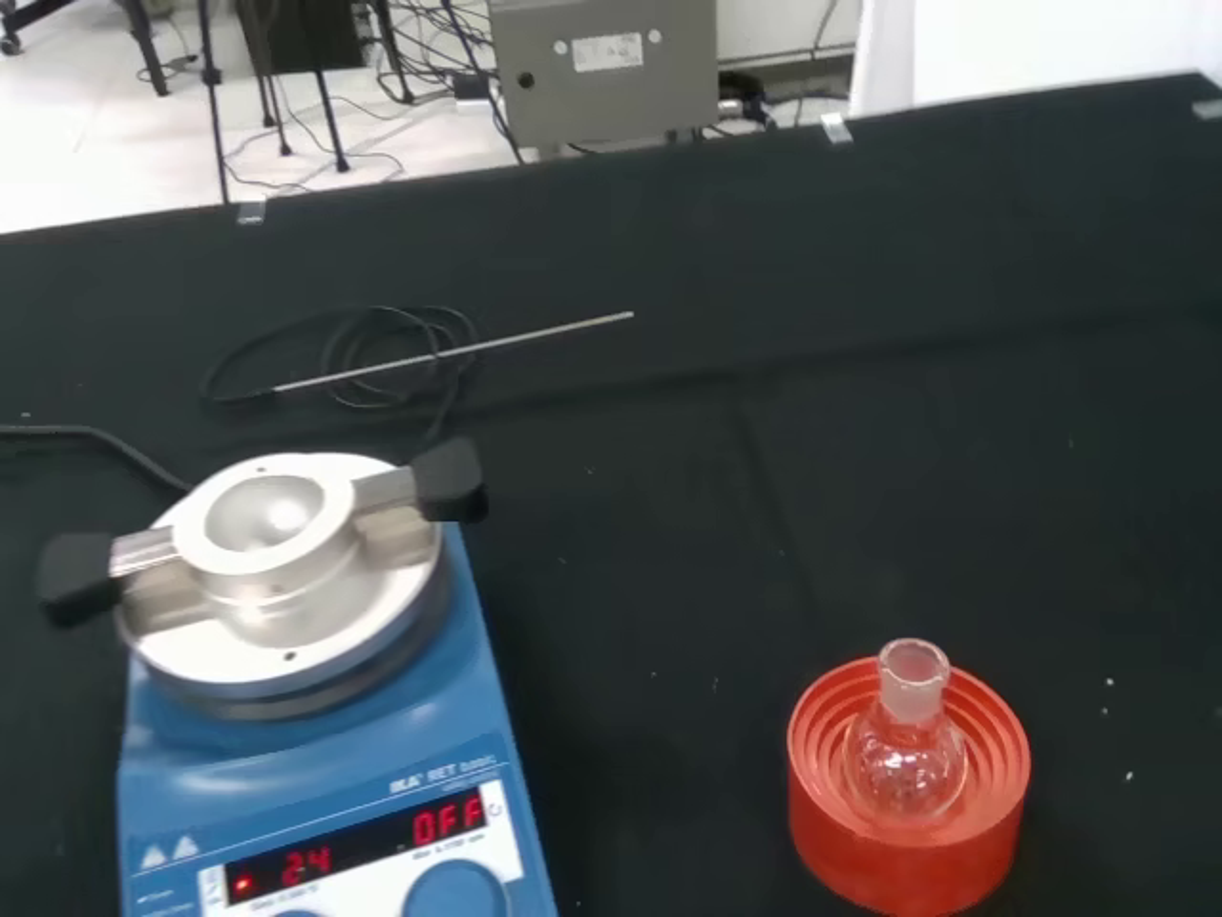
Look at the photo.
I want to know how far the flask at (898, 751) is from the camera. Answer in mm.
Roughly 461 millimetres.
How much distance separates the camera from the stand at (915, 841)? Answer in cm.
44.0 centimetres, roughly.
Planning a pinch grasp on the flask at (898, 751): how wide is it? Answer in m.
It measures about 0.044 metres.
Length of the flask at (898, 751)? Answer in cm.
7.5 centimetres or so.
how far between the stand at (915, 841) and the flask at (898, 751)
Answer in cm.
approx 3.5 centimetres
